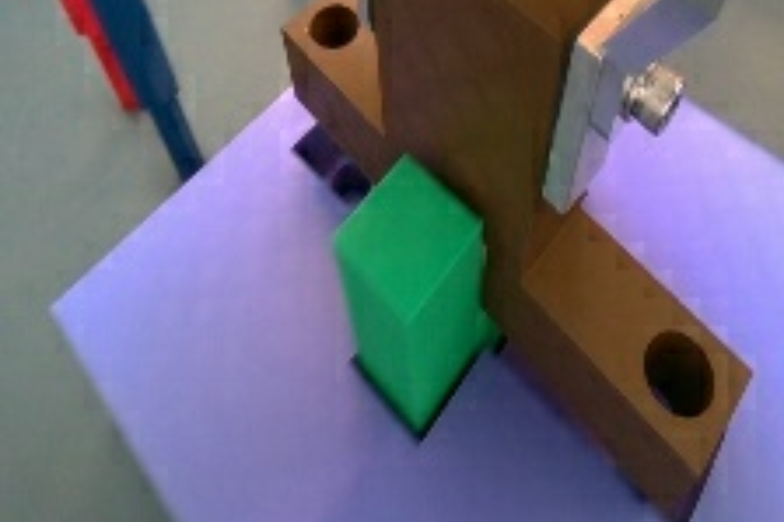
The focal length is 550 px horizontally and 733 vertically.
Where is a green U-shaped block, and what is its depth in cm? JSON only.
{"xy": [411, 257], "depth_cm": 14.9}
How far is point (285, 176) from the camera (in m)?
0.23
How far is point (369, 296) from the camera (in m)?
0.15
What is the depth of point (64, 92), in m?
0.34
